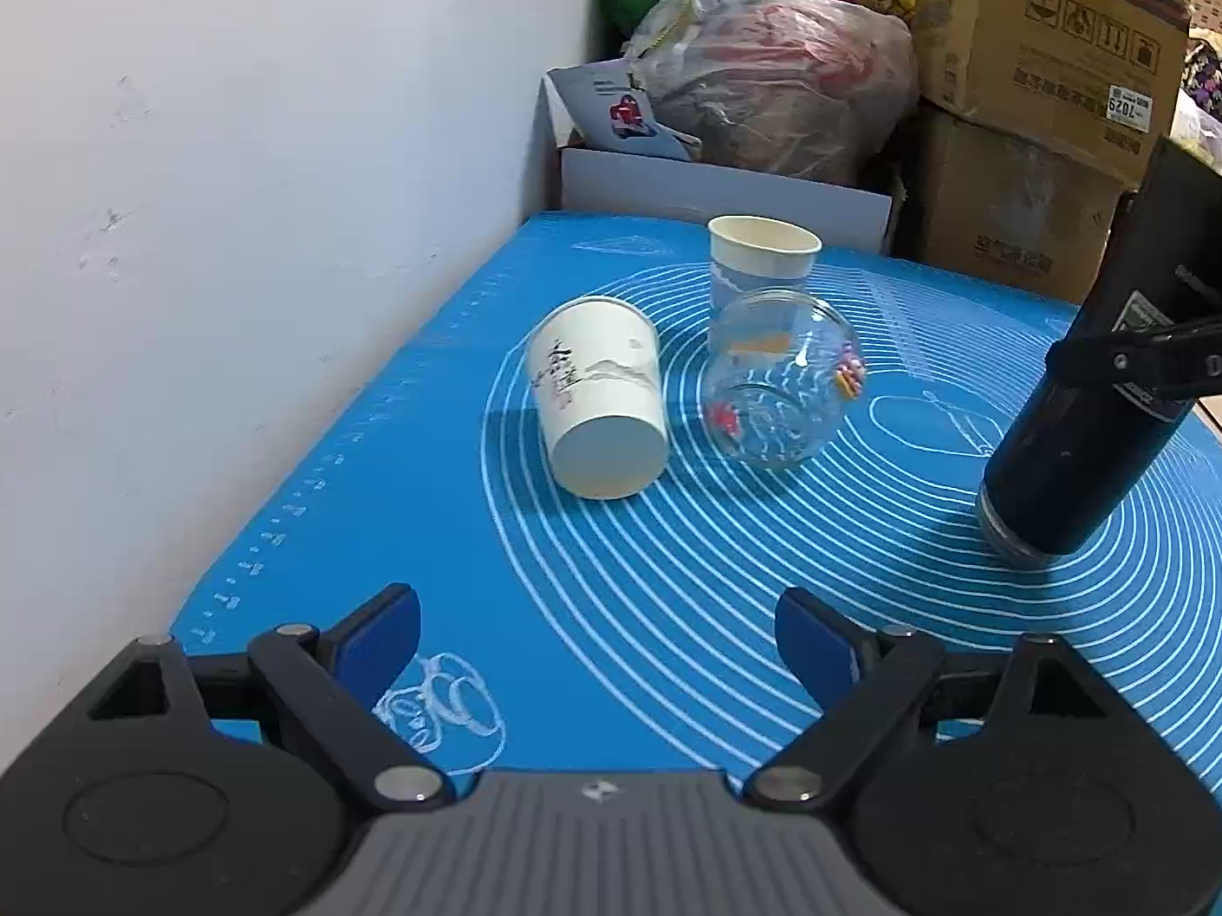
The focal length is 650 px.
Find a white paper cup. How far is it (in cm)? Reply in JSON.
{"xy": [599, 413], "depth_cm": 26.8}
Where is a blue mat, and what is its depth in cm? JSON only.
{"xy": [599, 613], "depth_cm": 24.3}
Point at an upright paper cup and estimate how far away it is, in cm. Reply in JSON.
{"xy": [760, 265], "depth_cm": 35.9}
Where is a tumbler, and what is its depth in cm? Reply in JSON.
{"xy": [1084, 430], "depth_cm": 21.7}
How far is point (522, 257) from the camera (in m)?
0.55
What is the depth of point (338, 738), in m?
0.07
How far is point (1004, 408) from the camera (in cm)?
39.2
